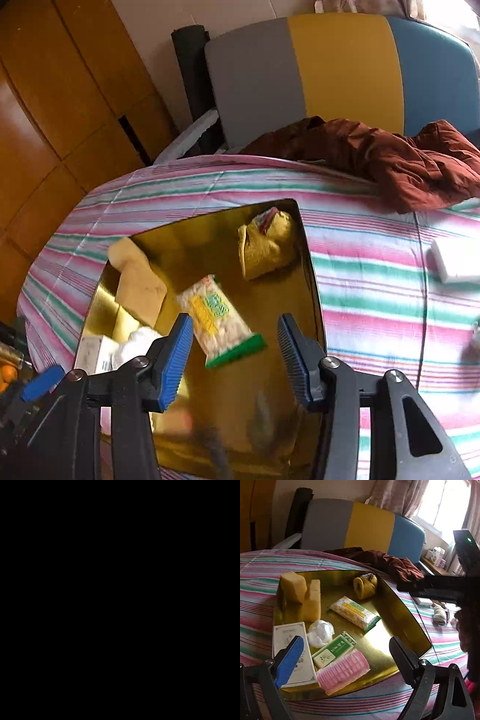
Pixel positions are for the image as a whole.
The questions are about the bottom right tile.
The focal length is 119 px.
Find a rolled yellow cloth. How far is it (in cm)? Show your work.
Position in the image: (365, 586)
Opposite edges: (353, 590), (377, 583)
Apparent size = √((377 - 353)² + (590 - 583)²) = 25 px
Physical size ≈ 6.9 cm
Depth = focal length × physical size / apparent size = 119 × 6.9 / 25 = 32.8 cm
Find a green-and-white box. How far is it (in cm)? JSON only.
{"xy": [334, 649], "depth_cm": 16.8}
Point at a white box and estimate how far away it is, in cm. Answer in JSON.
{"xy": [282, 636], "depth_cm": 14.7}
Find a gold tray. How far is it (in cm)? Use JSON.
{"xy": [387, 603], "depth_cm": 31.2}
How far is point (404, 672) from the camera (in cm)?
7.2
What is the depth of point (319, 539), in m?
0.857
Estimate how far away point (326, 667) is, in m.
0.131
